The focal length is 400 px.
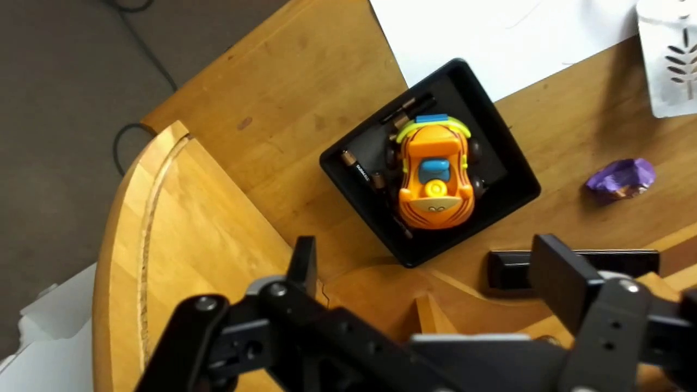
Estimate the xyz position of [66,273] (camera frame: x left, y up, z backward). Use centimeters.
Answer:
(103.1, -27.3, -145.2)

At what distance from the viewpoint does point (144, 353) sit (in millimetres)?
258

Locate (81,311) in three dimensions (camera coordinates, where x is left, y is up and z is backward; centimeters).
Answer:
(79.5, -33.6, -118.4)

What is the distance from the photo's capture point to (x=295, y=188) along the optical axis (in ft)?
1.566

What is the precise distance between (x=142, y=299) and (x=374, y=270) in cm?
29.9

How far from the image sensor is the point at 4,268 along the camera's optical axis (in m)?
1.443

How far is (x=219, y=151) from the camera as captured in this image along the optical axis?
0.457 meters

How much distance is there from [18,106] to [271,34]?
1.245 metres

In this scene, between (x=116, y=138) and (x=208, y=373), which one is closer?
(x=208, y=373)

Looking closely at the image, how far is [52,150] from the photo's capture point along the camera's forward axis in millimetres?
1273

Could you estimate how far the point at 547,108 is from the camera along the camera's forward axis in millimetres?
430

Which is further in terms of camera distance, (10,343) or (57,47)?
(10,343)

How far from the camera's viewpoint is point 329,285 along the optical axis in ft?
1.752

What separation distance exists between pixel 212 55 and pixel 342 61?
862mm

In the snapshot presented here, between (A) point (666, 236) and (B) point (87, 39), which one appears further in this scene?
(B) point (87, 39)

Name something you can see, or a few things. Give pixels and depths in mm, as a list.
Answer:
- black box (616, 263): 487 mm
- square black tray (504, 163): 442 mm
- light brown wooden table (311, 103): 433 mm

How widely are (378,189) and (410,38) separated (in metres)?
0.163

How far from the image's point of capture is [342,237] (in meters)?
0.506
